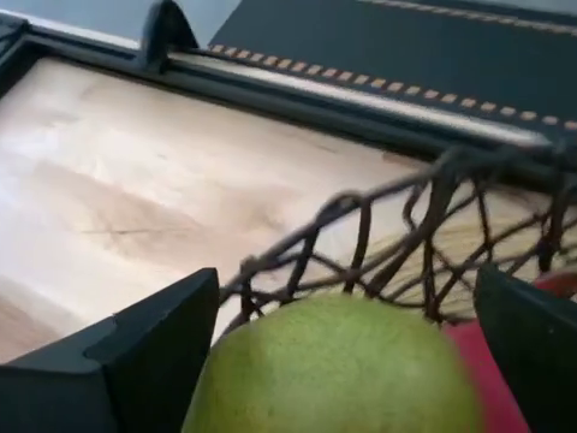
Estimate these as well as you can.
closer to viewer the surface at (x=471, y=162) vs the surface at (x=84, y=37)	The surface at (x=471, y=162)
range the surface at (x=0, y=238) to the surface at (x=471, y=162)	0.34 m
closer: the surface at (x=197, y=89) or the surface at (x=31, y=309)	The surface at (x=31, y=309)
foreground pick, the surface at (x=498, y=265) vs the surface at (x=184, y=45)	The surface at (x=498, y=265)
camera range to the surface at (x=0, y=238)	0.30 m
